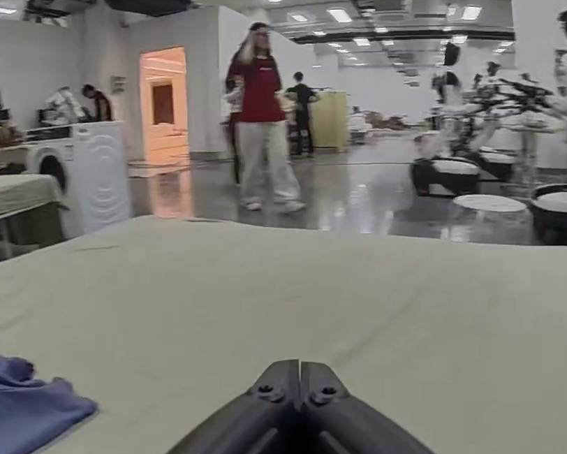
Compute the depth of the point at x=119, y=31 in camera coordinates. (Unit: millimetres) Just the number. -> 7256
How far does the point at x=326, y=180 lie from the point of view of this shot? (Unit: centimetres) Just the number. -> 513.6
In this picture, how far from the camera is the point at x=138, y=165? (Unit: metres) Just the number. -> 7.445
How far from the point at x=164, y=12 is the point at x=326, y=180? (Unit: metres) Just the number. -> 5.077
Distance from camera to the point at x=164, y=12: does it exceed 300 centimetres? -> Yes
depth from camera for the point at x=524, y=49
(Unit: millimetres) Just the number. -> 4804
